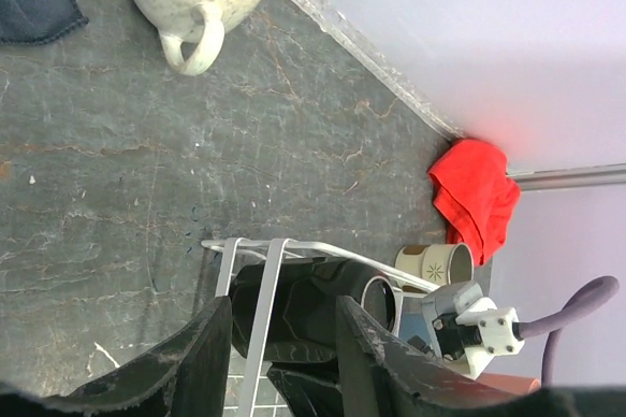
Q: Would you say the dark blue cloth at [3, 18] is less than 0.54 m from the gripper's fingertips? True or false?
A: True.
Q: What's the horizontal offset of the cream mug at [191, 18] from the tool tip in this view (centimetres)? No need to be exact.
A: Left by 6 cm.
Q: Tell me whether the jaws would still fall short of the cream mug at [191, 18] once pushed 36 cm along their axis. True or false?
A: False.
